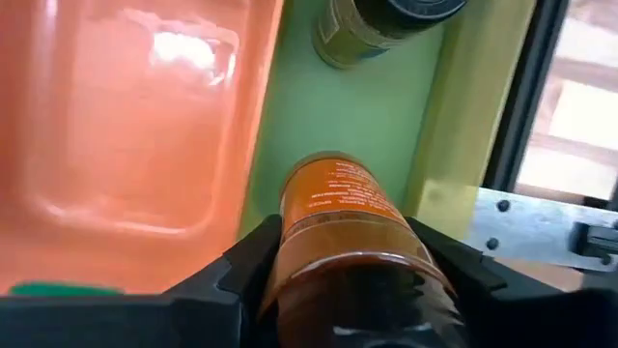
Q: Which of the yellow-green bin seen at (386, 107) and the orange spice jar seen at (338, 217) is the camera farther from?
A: yellow-green bin
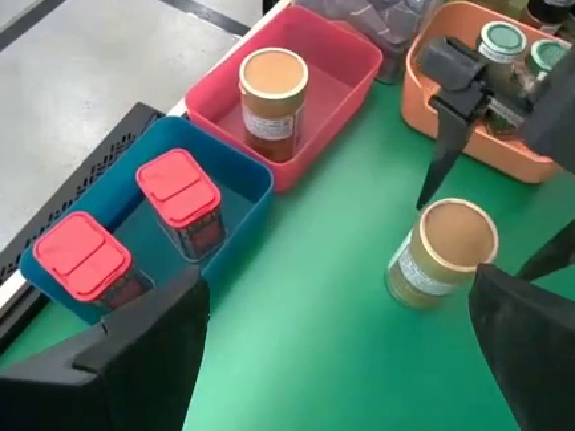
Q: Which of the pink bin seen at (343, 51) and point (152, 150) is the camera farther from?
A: pink bin seen at (343, 51)
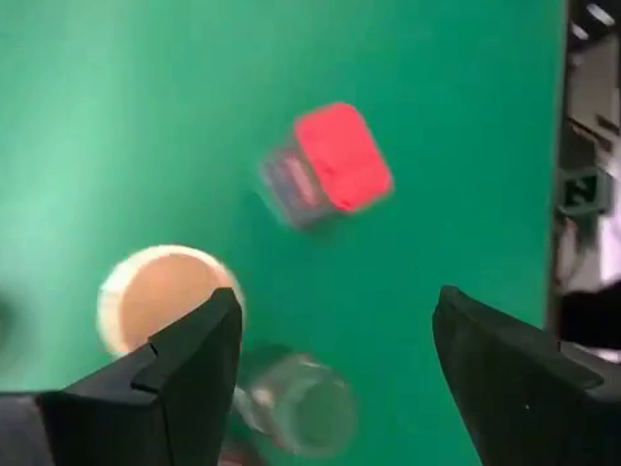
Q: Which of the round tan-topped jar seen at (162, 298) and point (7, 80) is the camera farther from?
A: point (7, 80)
